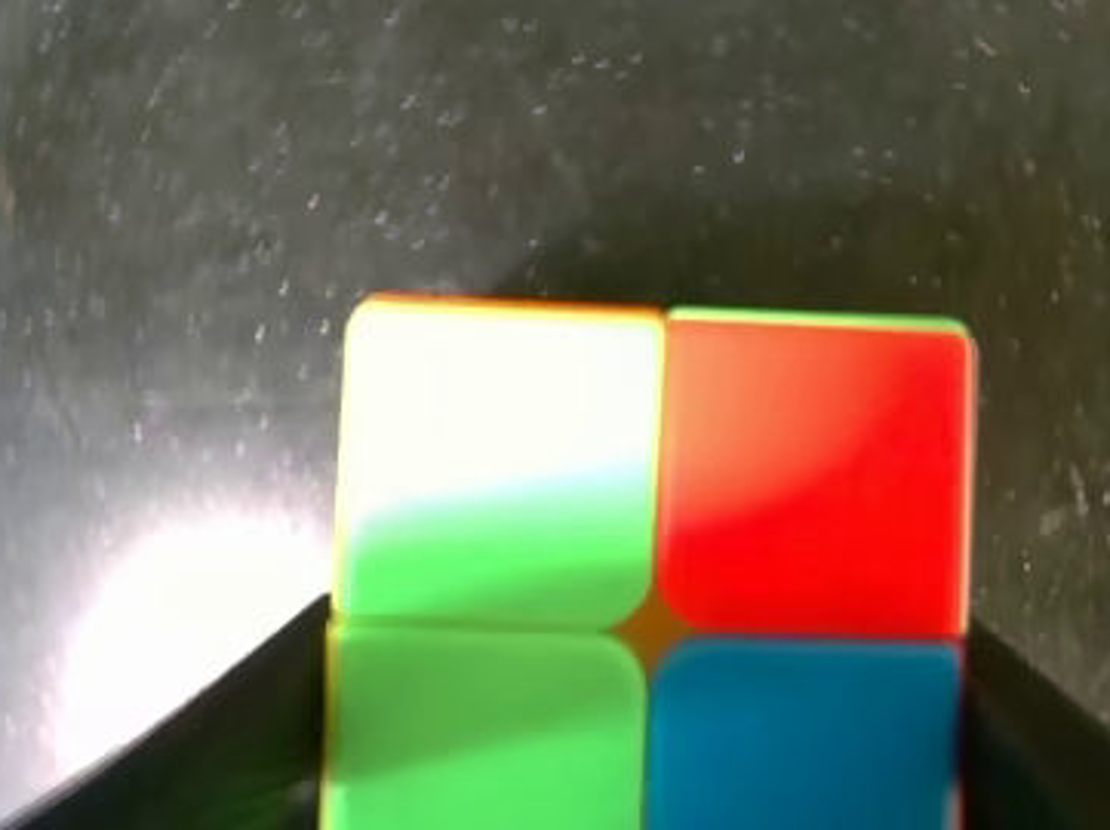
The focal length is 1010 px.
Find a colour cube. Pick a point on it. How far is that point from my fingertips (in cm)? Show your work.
Where the fingertips would meet: at (643, 620), depth ≈ 9.9 cm
Colour cube: at (656, 490), depth ≈ 7.8 cm
Forward = object depth − fingertip depth = 7.8 − 9.9 = -2.1 cm
Right of the fingertips ≈ 0.1 cm
Down from the fingertips ≈ -1.7 cm
Total distance = √(forward² + right² + down²) = √((-2.1)² + 0.1² + (-1.7)²) = 2.7 cm
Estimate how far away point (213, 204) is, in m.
0.13
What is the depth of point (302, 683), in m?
0.07
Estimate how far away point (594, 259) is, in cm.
13.1
